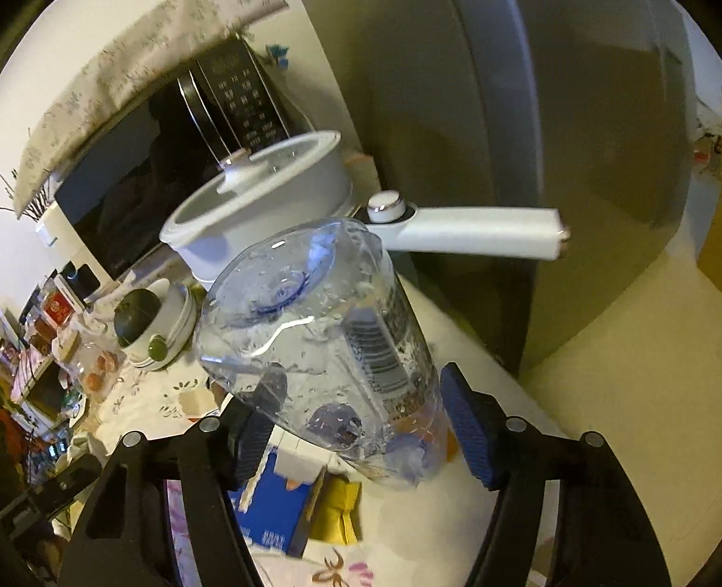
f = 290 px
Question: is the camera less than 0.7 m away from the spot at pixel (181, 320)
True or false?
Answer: true

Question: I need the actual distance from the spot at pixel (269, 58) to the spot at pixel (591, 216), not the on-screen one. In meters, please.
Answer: 0.599

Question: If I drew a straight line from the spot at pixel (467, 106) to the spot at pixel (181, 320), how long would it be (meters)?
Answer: 0.472

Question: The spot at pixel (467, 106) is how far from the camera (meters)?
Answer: 0.237

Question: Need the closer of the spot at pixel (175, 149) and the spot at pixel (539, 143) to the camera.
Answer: spot at pixel (539, 143)

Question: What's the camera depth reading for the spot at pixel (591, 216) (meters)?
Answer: 0.250

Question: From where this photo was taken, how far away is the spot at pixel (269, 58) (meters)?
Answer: 0.398

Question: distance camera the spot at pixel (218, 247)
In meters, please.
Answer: 0.231

